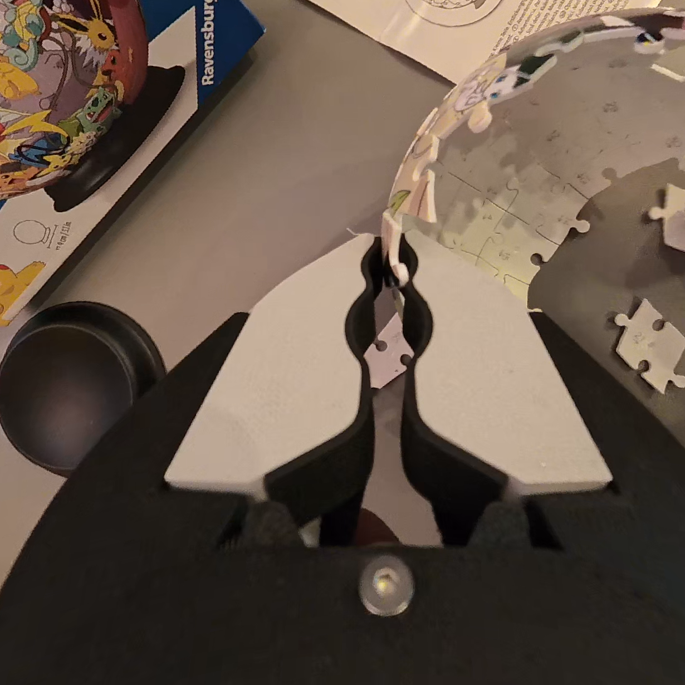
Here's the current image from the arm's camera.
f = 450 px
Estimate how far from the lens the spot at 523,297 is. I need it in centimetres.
Around 19.8 cm.
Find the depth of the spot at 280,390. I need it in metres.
0.080 m, roughly.
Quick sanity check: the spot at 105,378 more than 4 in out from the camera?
Yes.
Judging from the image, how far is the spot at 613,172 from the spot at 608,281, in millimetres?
~50 mm
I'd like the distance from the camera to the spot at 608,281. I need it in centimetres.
About 19.2 cm from the camera.
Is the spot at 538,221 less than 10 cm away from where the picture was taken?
No.
